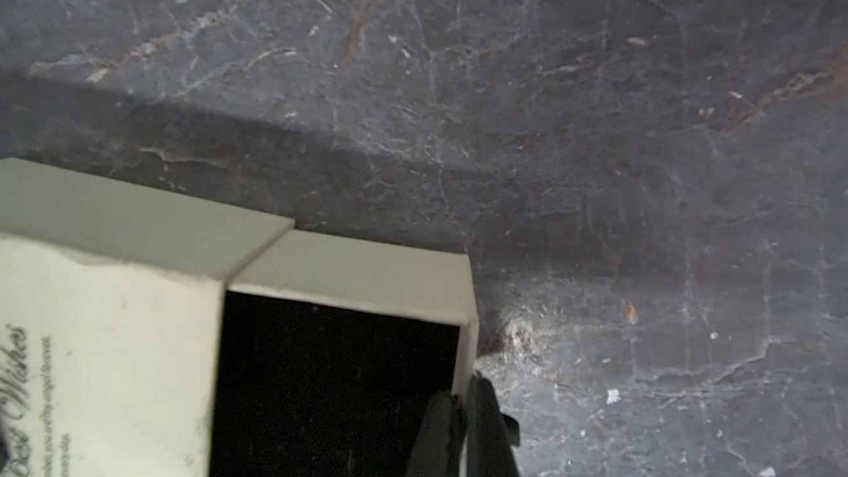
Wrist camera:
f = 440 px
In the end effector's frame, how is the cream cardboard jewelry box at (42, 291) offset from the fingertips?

left: 8.3cm, then up: 3.0cm, then forward: 0.5cm

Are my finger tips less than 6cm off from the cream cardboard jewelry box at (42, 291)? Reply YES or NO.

NO

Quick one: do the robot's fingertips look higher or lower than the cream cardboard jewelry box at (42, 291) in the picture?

lower

